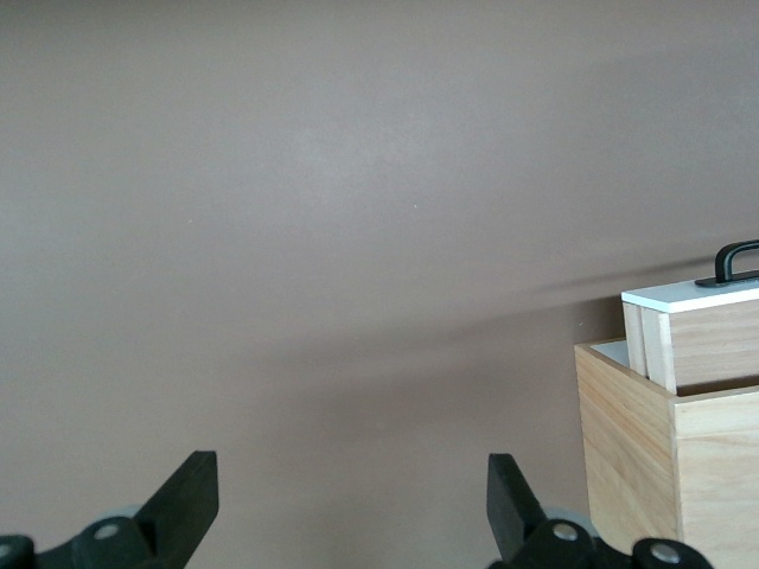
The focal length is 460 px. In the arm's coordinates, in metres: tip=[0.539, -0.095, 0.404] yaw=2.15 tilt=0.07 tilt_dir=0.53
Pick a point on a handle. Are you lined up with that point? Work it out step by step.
Handle: pixel (724, 277)
Going straight down, the gripper lands at: (376, 288)
Error right in the picture ≈ 0.330 m
Error up in the picture ≈ 0.026 m
Picture right, in the arm's axes = (cos(yaw), sin(yaw)) = (cos(2.15), sin(2.15)) = (-0.547, 0.837)
Picture up, in the arm's axes = (-sin(yaw), cos(yaw)) = (-0.837, -0.547)
Move = error right × picture right + error up × picture up = 0.330 × (-0.547, 0.837) + 0.026 × (-0.837, -0.547) = (-0.202, 0.262) m
New position = tip + move = (0.539, -0.095) + (-0.202, 0.262) = (0.337, 0.167) m
Distance to move = √((-0.202)² + 0.262²) = 0.331 m
Lined up (within 0.02 m)? 0.331 ≥ 0.02, so no
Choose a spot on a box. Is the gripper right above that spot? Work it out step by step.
Box: pixel (670, 459)
Going straight down, the gripper lands at: (376, 288)
Error right in the picture ≈ 0.254 m
Error up in the picture ≈ -0.123 m
Picture right, in the arm's axes = (cos(yaw), sin(yaw)) = (cos(2.15), sin(2.15)) = (-0.547, 0.837)
Picture up, in the arm's axes = (-sin(yaw), cos(yaw)) = (-0.837, -0.547)
Move = error right × picture right + error up × picture up = 0.254 × (-0.547, 0.837) + (-0.123) × (-0.837, -0.547) = (-0.036, 0.280) m
New position = tip + move = (0.539, -0.095) + (-0.036, 0.280) = (0.503, 0.185) m
Distance to move = √((-0.036)² + 0.280²) = 0.282 m
Lined up (within 0.02 m)? 0.282 ≥ 0.02, so no
